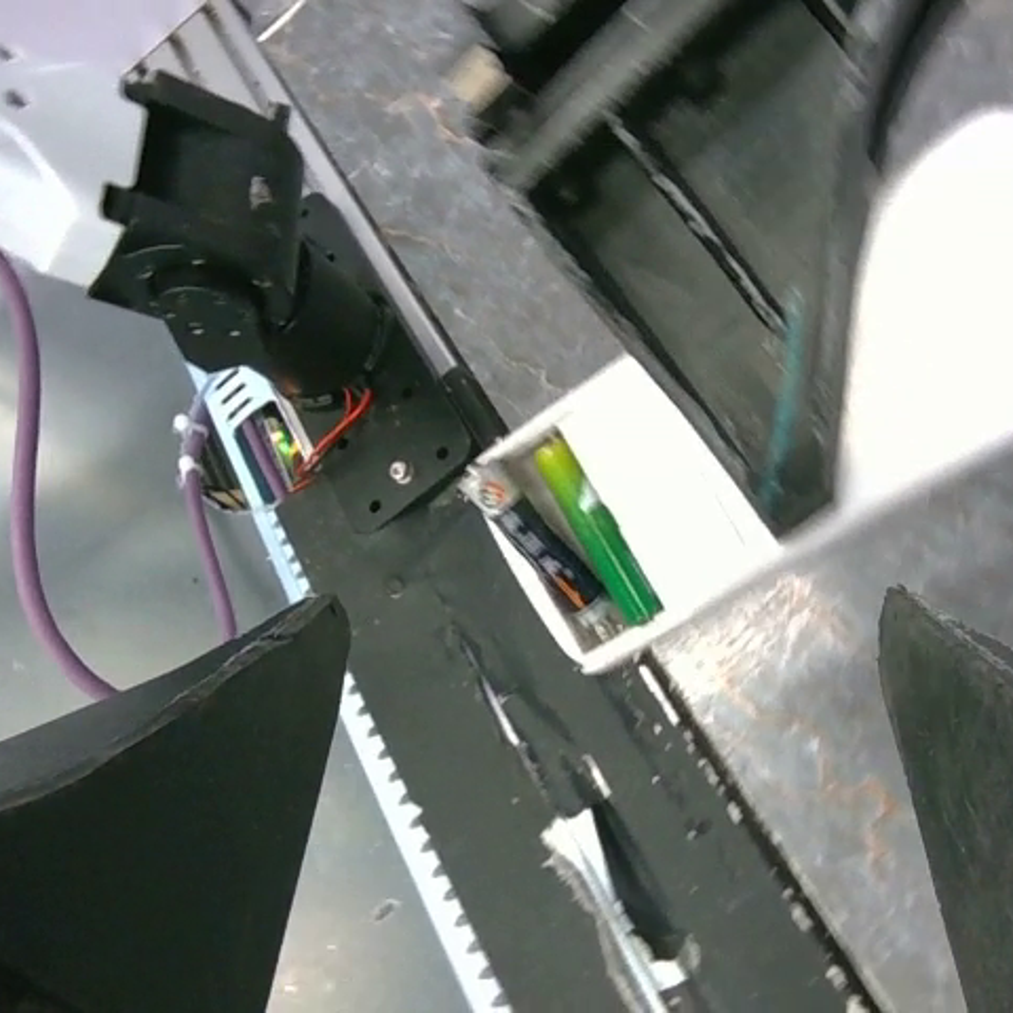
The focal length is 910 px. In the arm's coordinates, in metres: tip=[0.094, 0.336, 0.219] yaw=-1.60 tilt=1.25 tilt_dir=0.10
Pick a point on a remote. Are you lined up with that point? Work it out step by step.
Remote: pixel (971, 319)
Where the gripper would land if it went straight down: (820, 732)
Gap right in the image ≈ 0.063 m
Gap up in the image ≈ 0.052 m
Image right, in the arm's axes = (cos(yaw), sin(yaw)) = (cos(-1.60), sin(-1.60)) = (-0.029, -1.000)
Image up, in the arm's axes = (-sin(yaw), cos(yaw)) = (1.000, -0.029)
Move = gap right × image right + gap up × image up = 0.063 × (-0.029, -1.000) + 0.052 × (1.000, -0.029) = (0.050, -0.065) m
Target = tip + move = (0.094, 0.336) + (0.050, -0.065) = (0.144, 0.271) m
Distance to move = √(0.050² + (-0.065)²) = 0.082 m
Lined up (within 0.02 m)? 0.082 ≥ 0.02, so no
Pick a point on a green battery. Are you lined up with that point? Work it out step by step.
Green battery: pixel (594, 528)
Where the gripper would land if it went straight down: (820, 732)
Gap right in the image ≈ -0.017 m
Gap up in the image ≈ 0.028 m
Image right, in the arm's axes = (cos(yaw), sin(yaw)) = (cos(-1.60), sin(-1.60)) = (-0.029, -1.000)
Image up, in the arm's axes = (-sin(yaw), cos(yaw)) = (1.000, -0.029)
Move = gap right × image right + gap up × image up = -0.017 × (-0.029, -1.000) + 0.028 × (1.000, -0.029) = (0.028, 0.016) m
Target = tip + move = (0.094, 0.336) + (0.028, 0.016) = (0.122, 0.352) m
Distance to move = √(0.028² + 0.016²) = 0.032 m
Lined up (within 0.02 m)? 0.032 ≥ 0.02, so no
